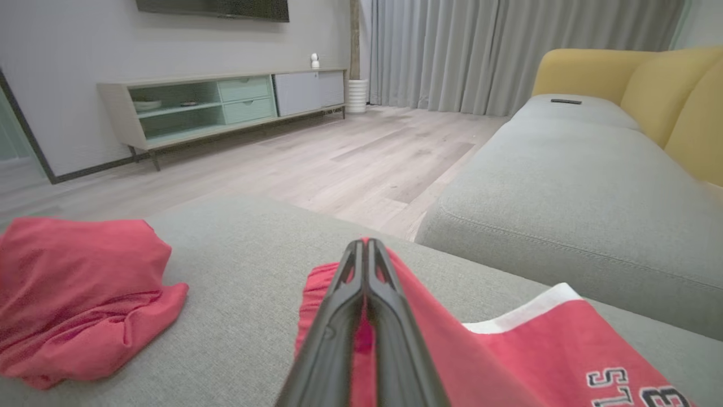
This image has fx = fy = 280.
Prompt: Tell me if the floor at <339, 152> is beyond 3 m from the camera. If it isn't there, say "none".
Response: No

Prompt: Is it the case that the surface at <324, 46> is closer to the camera than the surface at <200, 175>?
Response: No

